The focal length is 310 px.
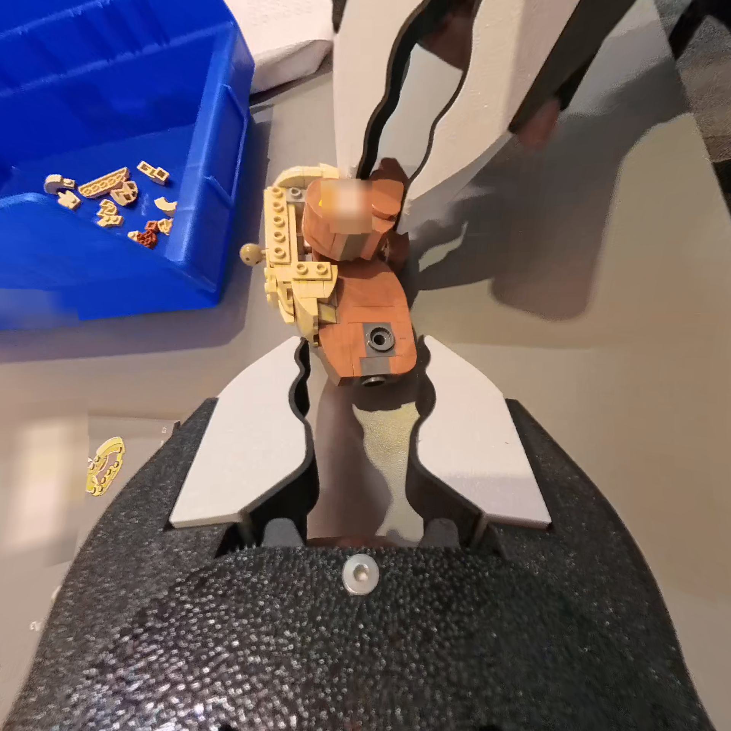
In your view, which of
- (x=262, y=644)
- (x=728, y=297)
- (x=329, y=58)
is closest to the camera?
(x=262, y=644)

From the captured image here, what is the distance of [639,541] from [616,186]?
0.606 feet

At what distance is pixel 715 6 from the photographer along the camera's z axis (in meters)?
0.264

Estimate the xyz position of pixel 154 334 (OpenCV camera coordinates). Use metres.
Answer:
(-0.145, -0.021, 0.211)

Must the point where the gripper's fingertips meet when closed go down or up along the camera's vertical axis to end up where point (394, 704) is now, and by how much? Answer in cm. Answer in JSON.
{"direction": "down", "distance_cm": 5.2}

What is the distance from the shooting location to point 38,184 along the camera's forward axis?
0.948ft

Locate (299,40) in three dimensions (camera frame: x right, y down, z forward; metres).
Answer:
(-0.051, -0.252, 0.237)

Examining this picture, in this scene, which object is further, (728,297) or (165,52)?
(165,52)

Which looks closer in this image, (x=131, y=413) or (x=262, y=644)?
(x=262, y=644)

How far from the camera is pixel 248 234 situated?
0.727 feet

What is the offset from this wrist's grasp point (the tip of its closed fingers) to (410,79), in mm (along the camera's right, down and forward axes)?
(36, -210, 93)

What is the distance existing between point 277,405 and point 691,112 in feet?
0.937

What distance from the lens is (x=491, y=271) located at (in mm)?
176

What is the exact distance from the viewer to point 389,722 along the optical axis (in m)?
0.036

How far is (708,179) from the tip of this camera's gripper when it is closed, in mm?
209

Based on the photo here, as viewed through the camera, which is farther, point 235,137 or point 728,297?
point 235,137

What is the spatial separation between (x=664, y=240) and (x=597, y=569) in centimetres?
18.9

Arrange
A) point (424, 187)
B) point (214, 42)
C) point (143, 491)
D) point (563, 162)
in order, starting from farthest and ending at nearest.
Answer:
point (214, 42) > point (563, 162) > point (424, 187) > point (143, 491)

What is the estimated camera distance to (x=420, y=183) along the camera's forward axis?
0.125 metres

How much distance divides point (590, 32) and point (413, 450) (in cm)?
13.2

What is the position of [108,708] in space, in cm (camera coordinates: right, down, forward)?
(-3.1, 4.1, 3.7)

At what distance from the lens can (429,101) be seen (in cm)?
22.5

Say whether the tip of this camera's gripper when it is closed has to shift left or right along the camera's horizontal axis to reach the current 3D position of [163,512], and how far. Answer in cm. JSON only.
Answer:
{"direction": "left", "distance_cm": 4.0}

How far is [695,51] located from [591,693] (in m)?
1.925

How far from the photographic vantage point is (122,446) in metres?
0.186

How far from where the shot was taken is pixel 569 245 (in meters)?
0.171

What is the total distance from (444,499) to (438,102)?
273 mm
